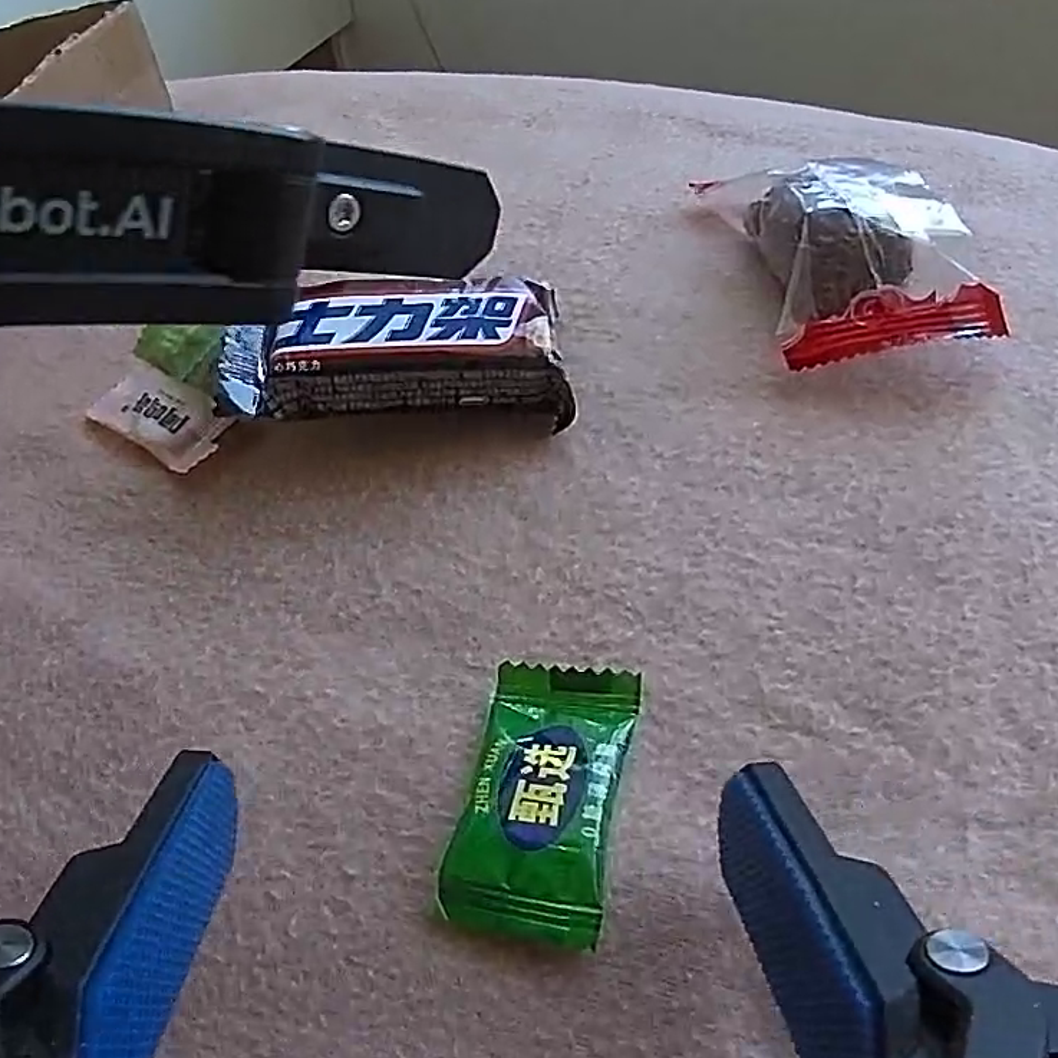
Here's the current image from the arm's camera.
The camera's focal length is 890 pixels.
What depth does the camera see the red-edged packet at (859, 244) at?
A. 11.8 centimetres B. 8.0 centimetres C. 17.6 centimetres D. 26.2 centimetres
C
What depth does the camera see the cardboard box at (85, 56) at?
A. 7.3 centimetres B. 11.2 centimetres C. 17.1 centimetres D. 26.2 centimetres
D
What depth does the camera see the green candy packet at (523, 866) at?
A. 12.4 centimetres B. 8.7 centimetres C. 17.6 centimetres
A
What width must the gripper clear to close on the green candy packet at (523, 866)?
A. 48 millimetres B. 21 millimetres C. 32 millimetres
B
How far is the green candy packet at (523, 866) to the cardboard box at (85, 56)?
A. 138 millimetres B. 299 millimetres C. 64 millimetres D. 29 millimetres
B
